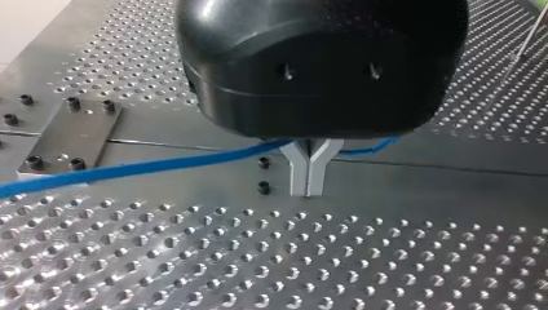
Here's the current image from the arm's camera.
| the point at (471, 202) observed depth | 33.1 cm |
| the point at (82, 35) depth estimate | 45.5 cm |
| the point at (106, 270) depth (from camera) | 24.1 cm |
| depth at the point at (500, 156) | 38.7 cm |
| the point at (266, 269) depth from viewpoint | 25.6 cm |
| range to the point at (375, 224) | 29.9 cm |
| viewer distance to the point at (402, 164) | 35.8 cm |
